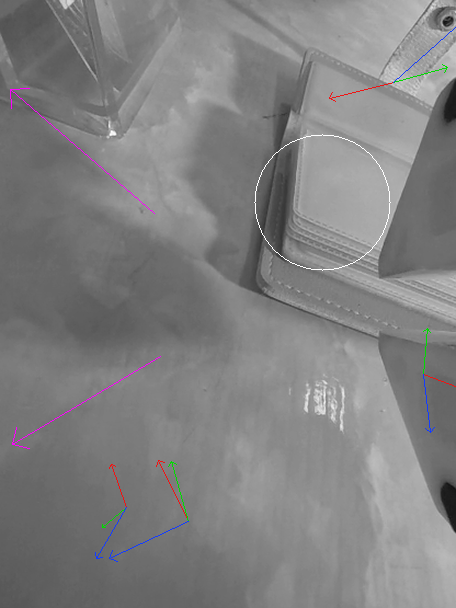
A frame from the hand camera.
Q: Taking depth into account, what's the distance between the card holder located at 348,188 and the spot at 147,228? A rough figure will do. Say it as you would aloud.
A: seven centimetres
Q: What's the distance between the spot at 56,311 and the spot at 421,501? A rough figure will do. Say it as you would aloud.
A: nine centimetres
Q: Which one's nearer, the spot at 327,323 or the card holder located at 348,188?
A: the spot at 327,323
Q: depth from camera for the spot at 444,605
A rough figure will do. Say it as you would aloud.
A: eight centimetres
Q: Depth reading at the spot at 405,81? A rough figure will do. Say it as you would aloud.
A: twenty-two centimetres
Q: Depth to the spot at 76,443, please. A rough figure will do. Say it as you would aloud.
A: eight centimetres
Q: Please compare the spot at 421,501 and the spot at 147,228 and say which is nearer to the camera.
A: the spot at 421,501
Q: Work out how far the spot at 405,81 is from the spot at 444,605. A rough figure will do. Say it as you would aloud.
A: twenty-three centimetres
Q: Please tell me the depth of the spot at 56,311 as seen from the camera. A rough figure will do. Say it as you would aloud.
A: nine centimetres
